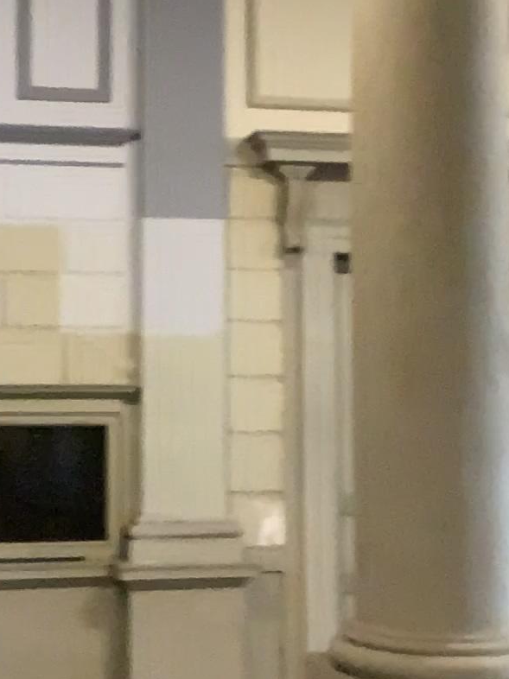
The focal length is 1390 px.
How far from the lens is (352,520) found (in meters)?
4.48

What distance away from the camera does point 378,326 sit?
176 inches

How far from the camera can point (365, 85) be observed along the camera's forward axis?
4.50 m

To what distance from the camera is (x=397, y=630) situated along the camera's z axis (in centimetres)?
443

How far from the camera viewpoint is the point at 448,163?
14.6 ft

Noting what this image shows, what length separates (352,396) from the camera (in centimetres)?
450

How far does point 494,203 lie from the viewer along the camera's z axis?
4.50 m

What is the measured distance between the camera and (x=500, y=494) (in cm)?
446
